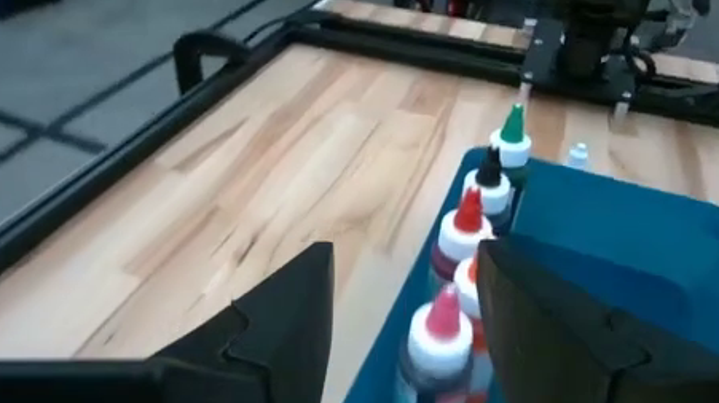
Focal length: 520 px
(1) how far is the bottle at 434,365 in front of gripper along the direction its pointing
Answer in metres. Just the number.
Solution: 0.08
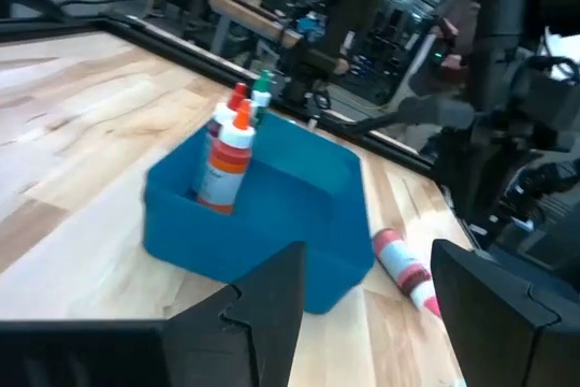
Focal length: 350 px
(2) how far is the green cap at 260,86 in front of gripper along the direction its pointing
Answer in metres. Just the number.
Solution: 0.34
